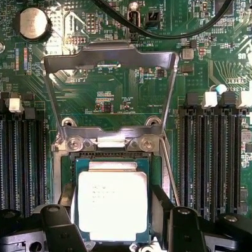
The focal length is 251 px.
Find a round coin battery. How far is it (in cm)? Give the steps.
Pixel: (33, 23)
Opposite edges: (17, 24), (51, 24)
Span in pixels = 51 − 17 = 34 px
True span ≈ 2.2 cm
Depth = focal length × true span ÷ span in pixels = 251 × 2.2 ÷ 34 = 16.2 cm
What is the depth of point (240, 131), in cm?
15.5
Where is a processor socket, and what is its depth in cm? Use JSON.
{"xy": [66, 161], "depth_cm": 16.6}
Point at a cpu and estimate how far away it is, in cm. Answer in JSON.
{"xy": [113, 202], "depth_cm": 14.7}
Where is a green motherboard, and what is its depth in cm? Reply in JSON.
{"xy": [112, 100], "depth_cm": 16.4}
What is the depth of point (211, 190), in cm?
15.8
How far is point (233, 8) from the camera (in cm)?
15.6
